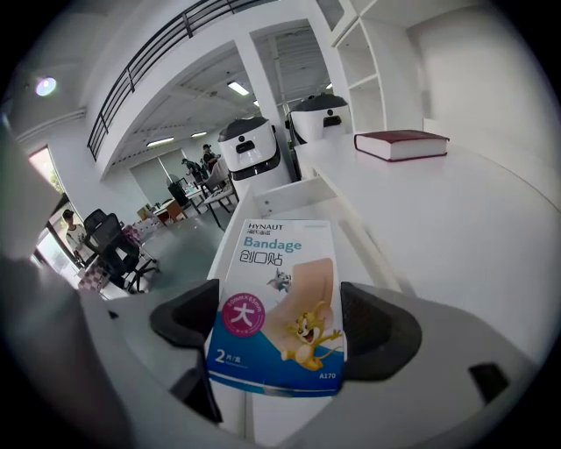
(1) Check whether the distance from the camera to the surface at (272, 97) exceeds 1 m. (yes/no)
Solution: yes
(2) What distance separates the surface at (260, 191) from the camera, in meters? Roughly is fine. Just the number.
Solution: 1.28
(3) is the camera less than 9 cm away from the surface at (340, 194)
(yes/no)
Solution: no
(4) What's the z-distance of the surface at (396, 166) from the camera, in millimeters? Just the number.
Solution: 202
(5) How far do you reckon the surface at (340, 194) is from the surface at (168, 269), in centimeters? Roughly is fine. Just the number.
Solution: 210
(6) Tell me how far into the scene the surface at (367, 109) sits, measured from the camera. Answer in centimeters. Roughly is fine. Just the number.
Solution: 51
